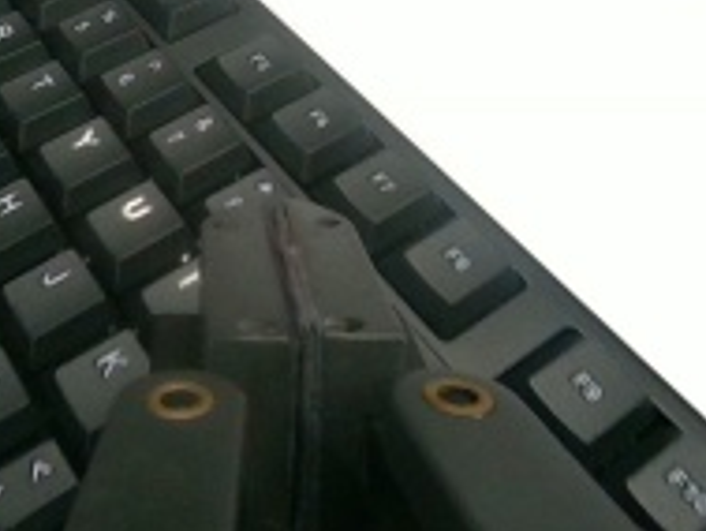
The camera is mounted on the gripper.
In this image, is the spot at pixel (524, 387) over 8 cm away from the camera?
yes
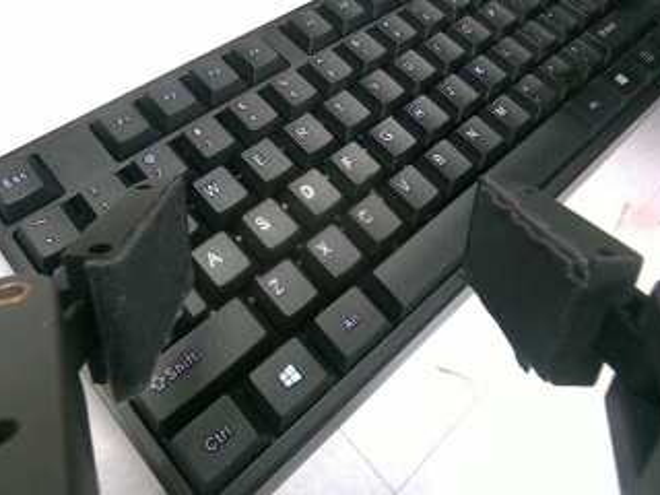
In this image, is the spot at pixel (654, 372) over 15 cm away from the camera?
no
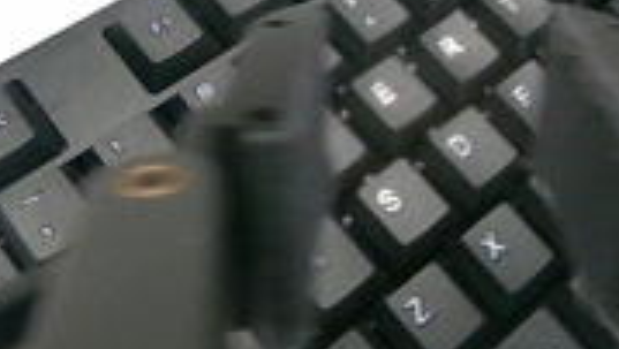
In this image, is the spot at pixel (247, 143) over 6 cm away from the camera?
yes
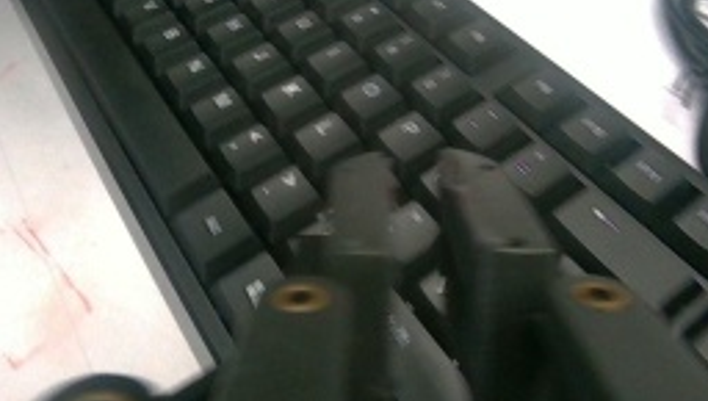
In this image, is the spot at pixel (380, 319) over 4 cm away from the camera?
yes
